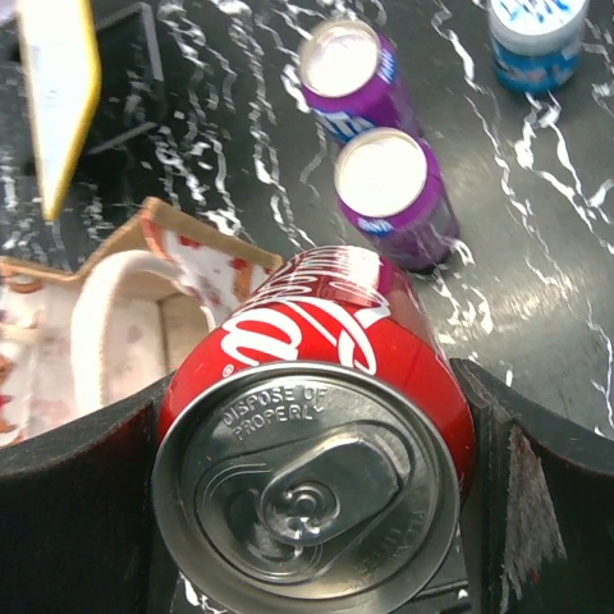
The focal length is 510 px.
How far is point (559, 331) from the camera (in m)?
0.358
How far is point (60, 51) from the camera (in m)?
0.405
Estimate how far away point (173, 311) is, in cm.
45.7
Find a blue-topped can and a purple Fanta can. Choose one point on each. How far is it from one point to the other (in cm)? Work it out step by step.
Blue-topped can: at (537, 35), depth ≈ 32.7 cm
Purple Fanta can: at (352, 88), depth ≈ 31.1 cm
Difference across the image ≈ 12.9 cm
Depth difference = 32.7 − 31.1 = 1.6 cm
Total distance = √(difference across the image² + depth difference²) = √(12.9² + 1.6²) = 13.0 cm
